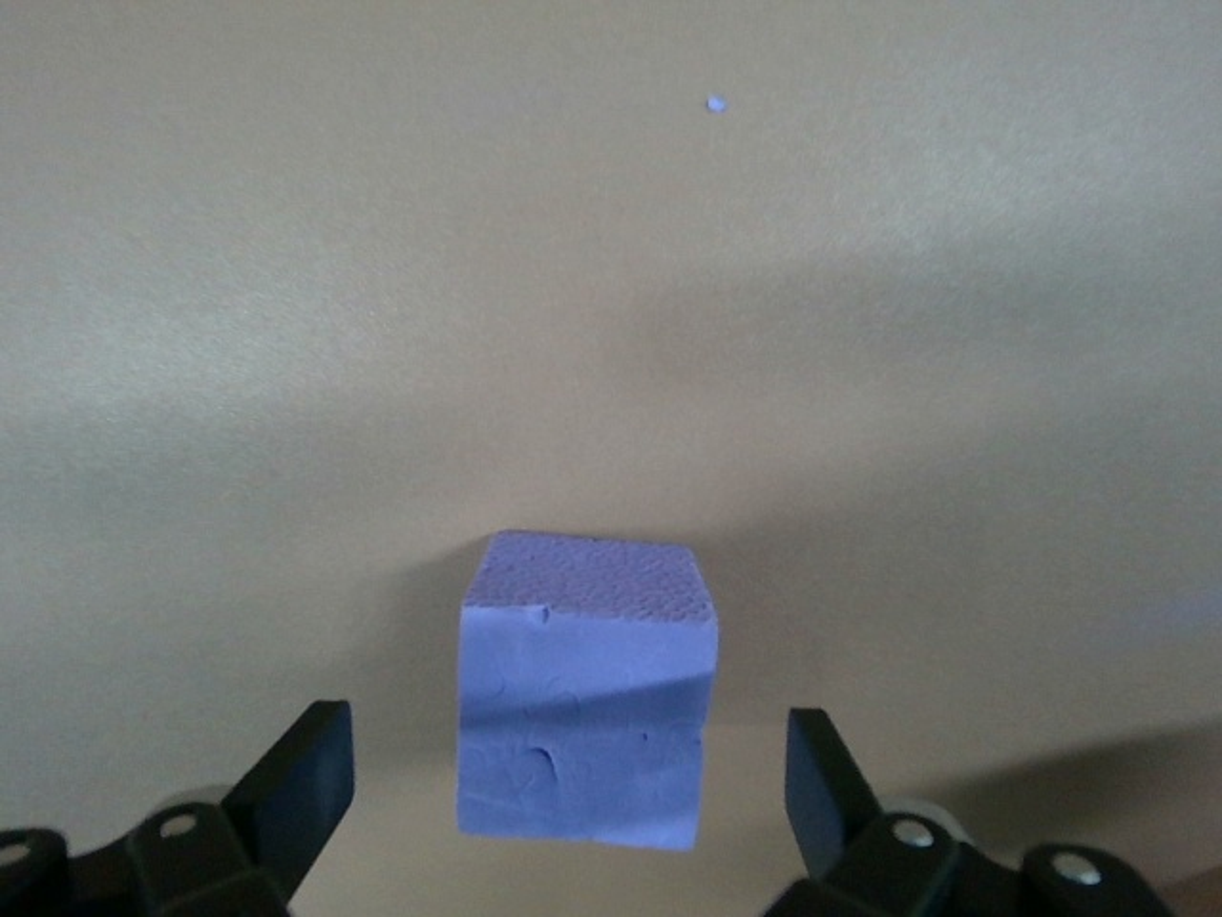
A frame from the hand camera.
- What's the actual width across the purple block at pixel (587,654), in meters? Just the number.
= 0.058
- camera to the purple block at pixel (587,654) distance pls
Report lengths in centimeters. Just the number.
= 17.0
